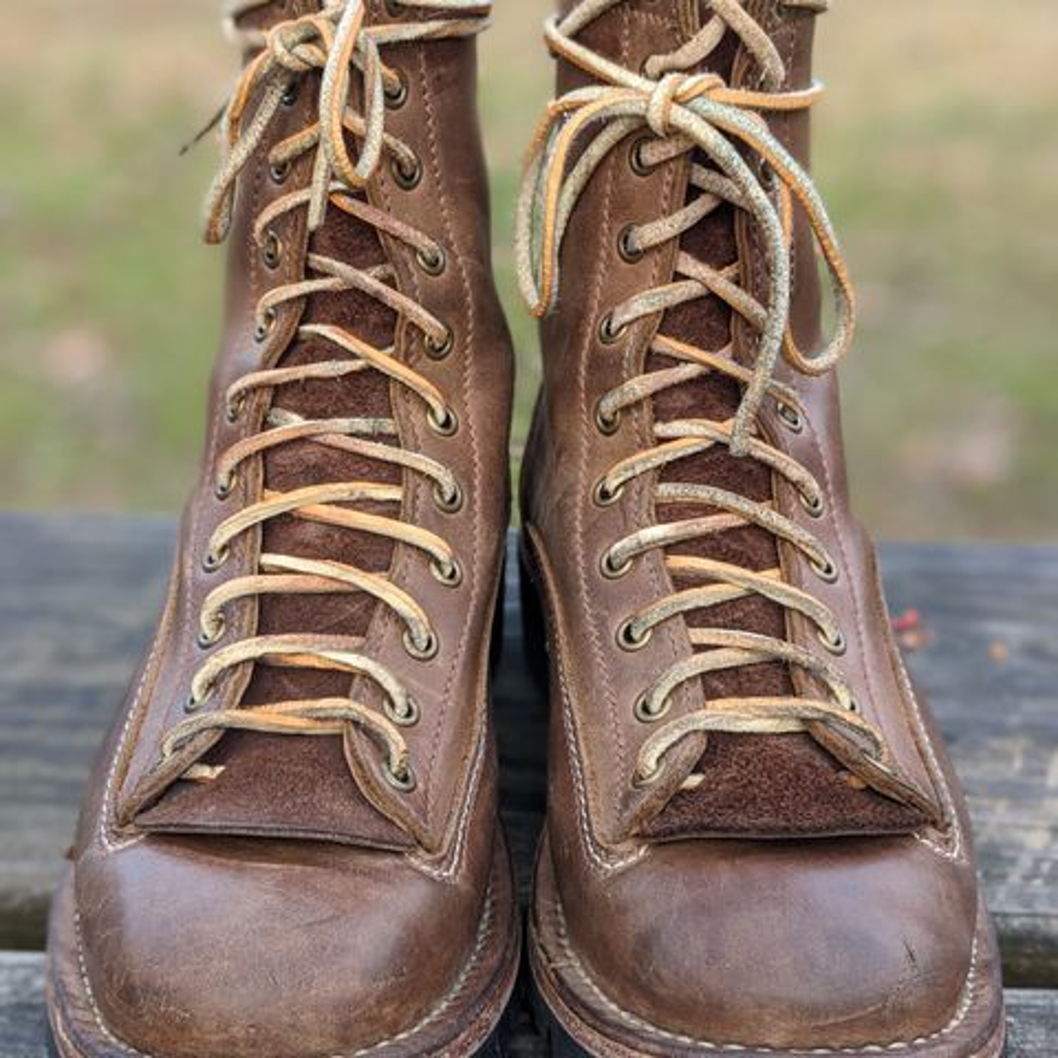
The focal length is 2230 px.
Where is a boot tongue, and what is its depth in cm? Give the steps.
Location: (316, 761)
Endpoints: (283, 834), (309, 7)
Size in the image = sqrt((309 - 283)**2 + (834 - 7)**2) = 827 px
Actual size ~ 21.6 cm
Depth = focal length * actual size / size in the image = 2230 * 21.6 / 827 = 58.2 cm
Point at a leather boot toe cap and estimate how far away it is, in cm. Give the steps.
Location: (783, 942)
Endpoints: (571, 942), (968, 942)
Size in the image = 968 - 571 = 397 px
Actual size ~ 9.9 cm
Depth = focal length * actual size / size in the image = 2230 * 9.9 / 397 = 55.6 cm
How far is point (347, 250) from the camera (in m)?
0.64
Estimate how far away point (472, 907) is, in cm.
58.3
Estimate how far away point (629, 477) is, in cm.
62.0
